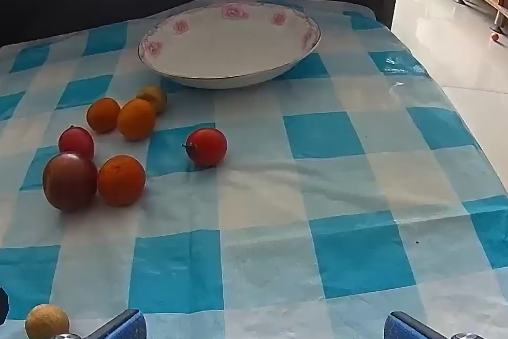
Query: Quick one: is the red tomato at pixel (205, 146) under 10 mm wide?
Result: Nope
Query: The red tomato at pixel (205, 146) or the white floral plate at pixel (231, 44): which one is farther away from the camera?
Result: The white floral plate, it's more distant.
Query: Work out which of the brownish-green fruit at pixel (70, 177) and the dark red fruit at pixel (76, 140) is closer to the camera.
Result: The brownish-green fruit, it seems.
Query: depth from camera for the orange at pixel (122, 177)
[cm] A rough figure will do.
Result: That's 24 cm.
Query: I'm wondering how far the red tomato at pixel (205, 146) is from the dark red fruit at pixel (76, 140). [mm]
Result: Just about 108 mm.
